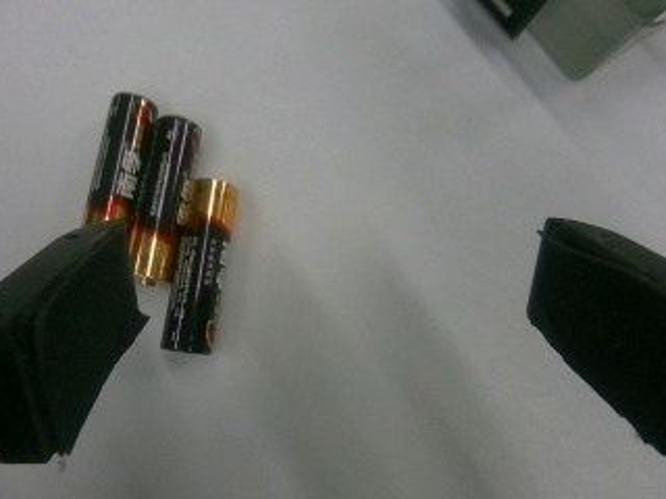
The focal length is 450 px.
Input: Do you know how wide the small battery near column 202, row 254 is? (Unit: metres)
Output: My estimate is 0.013 m.
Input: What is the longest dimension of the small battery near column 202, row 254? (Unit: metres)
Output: Looks like 0.050 m.
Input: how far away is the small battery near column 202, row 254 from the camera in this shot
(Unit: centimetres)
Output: Approximately 12.9 cm.
